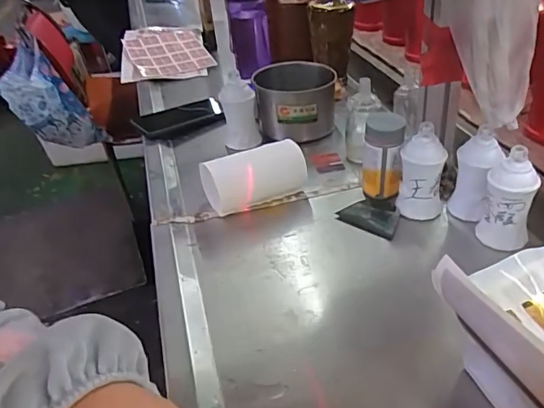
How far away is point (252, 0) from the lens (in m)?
0.89

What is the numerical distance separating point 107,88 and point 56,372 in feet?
4.72

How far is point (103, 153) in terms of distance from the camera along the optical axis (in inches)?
82.01

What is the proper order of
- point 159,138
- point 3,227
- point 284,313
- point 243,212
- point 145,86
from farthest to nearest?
point 3,227 → point 145,86 → point 159,138 → point 243,212 → point 284,313

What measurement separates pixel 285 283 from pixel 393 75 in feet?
1.82

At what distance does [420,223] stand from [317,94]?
0.27m

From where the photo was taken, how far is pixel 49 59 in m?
1.34

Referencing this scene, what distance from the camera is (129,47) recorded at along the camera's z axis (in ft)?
3.74

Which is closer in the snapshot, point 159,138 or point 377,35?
point 159,138

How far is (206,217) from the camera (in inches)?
25.22

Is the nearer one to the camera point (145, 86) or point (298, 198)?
point (298, 198)

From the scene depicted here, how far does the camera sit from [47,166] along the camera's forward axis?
2.23 metres

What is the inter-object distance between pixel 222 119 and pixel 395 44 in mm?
484

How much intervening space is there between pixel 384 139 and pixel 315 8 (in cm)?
42.0

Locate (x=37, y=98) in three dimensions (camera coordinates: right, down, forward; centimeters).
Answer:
(-58.1, -26.2, 128.4)

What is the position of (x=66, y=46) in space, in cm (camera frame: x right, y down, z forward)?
(-66.3, -51.4, 167.1)

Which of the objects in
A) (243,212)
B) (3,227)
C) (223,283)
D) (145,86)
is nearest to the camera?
(223,283)

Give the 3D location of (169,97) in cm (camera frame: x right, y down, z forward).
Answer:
(-20.2, -21.4, 99.9)

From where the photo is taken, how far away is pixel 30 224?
1.85 m

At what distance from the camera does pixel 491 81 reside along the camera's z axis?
45.9cm

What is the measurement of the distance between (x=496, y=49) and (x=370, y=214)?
9.53 inches

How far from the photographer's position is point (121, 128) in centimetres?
146.0

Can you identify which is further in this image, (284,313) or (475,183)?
(475,183)
